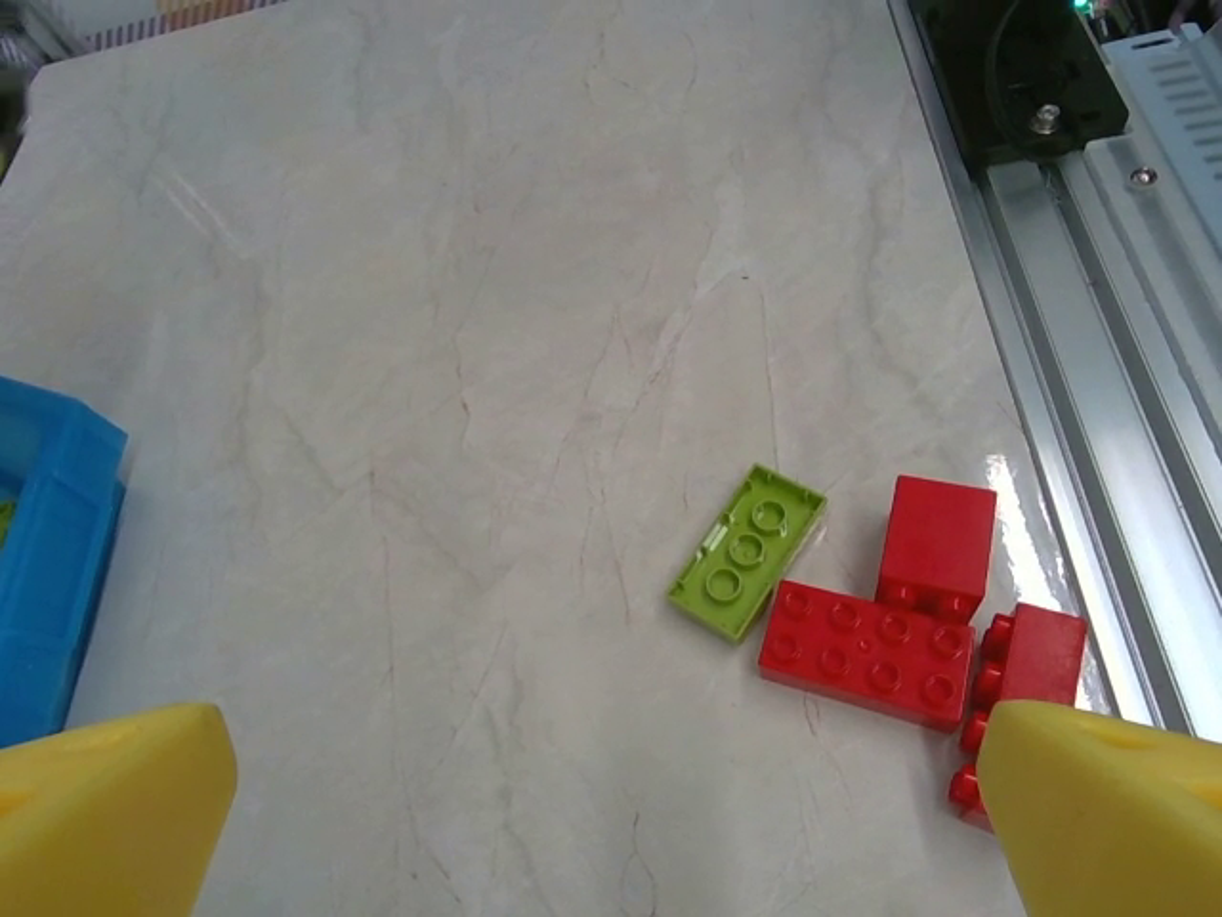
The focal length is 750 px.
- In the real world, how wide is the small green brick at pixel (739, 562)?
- Around 3.1 cm.
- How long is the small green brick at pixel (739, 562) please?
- Around 6.4 cm.
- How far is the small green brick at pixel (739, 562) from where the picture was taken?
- Around 27.6 cm.
